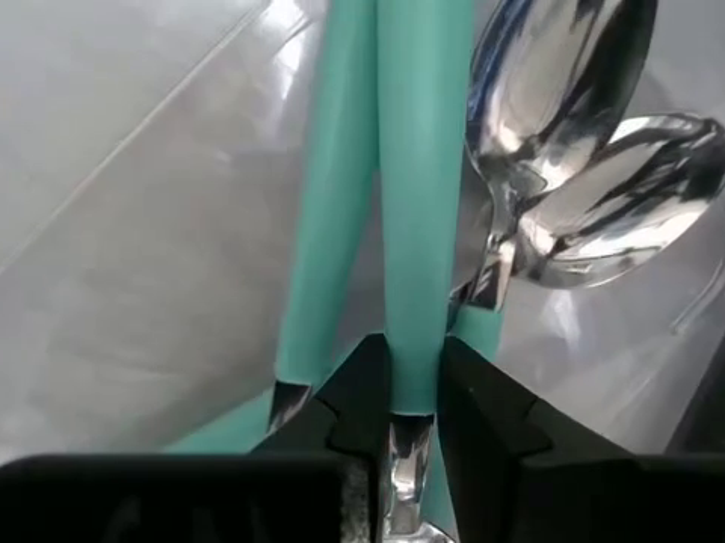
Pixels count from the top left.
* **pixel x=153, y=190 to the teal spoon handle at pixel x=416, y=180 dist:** 6.6 centimeters
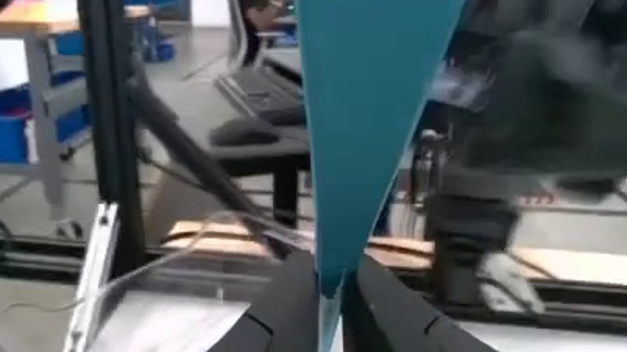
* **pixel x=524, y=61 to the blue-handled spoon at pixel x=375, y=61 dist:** 17.7 centimeters
